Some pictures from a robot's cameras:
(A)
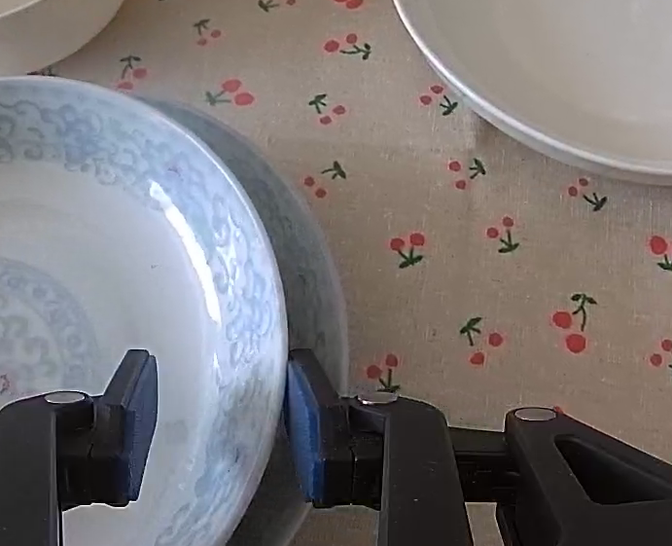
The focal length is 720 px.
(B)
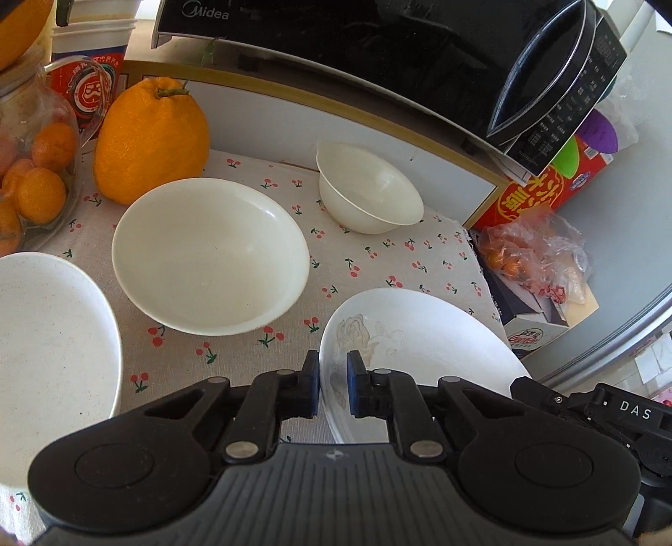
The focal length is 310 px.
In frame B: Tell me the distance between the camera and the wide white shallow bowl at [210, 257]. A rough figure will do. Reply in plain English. Approximately 8 inches.
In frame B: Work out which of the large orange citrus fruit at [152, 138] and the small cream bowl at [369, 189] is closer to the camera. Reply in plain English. The large orange citrus fruit, by the look of it.
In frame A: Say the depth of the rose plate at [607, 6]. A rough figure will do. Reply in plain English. Close to 10 inches.
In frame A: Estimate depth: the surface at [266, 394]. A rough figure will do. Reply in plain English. Looks like 5 inches.
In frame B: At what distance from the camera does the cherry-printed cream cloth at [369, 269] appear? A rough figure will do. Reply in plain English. Approximately 11 inches.
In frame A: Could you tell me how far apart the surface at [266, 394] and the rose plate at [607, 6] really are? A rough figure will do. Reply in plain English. approx 8 inches
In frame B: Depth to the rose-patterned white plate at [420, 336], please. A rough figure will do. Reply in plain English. 8 inches.
